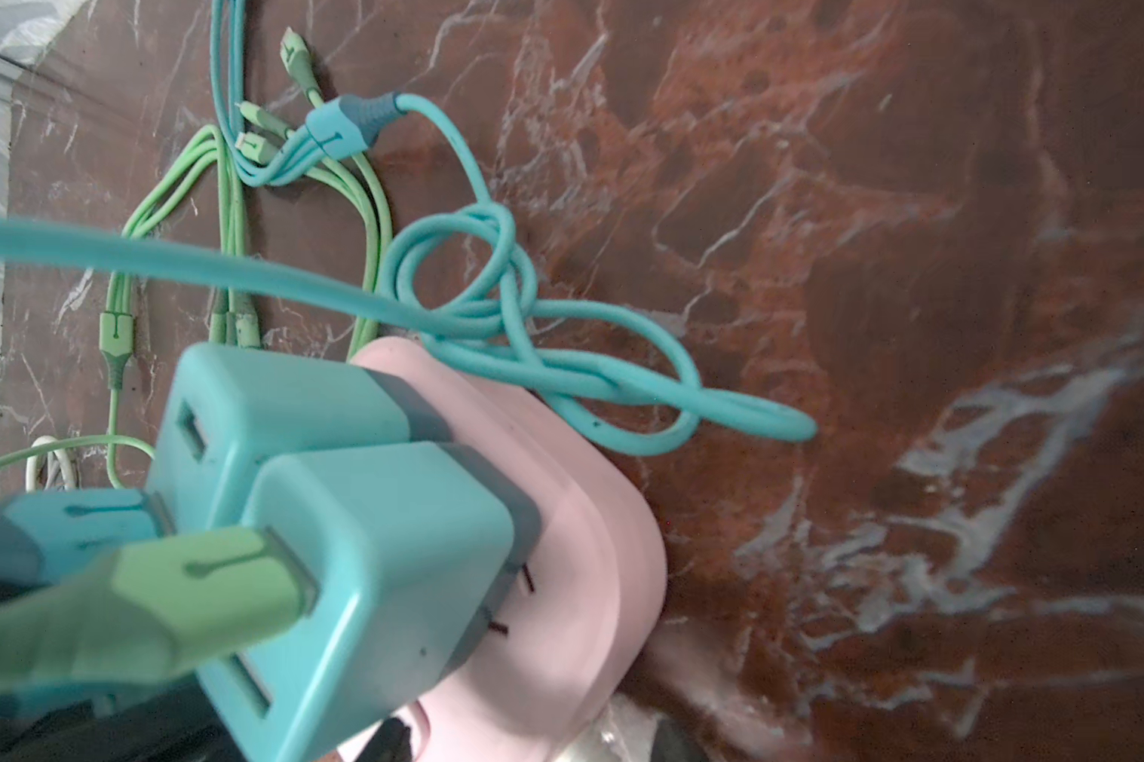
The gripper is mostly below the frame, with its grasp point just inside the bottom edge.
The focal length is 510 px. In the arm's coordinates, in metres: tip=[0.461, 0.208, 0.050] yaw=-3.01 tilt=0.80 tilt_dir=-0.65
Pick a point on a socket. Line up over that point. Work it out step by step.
Socket: at (572, 543)
Going straight down, the gripper lands at: (535, 729)
Gap right in the image ~ 0.010 m
Gap up in the image ~ 0.034 m
Image right, in the arm's axes = (cos(yaw), sin(yaw)) = (cos(-3.01), sin(-3.01)) = (-0.991, -0.131)
Image up, in the arm's axes = (-sin(yaw), cos(yaw)) = (0.131, -0.991)
Move = gap right * image right + gap up * image up = 0.010 * (-0.991, -0.131) + 0.034 * (0.131, -0.991) = (-0.005, -0.035) m
Goal = tip + move = (0.461, 0.208) + (-0.005, -0.035) = (0.456, 0.173) m
Length of the move = sqrt((-0.005)**2 + (-0.035)**2) = 0.035 m
Lined up before moving (within 0.02 m)? 0.035 >= 0.02, so no
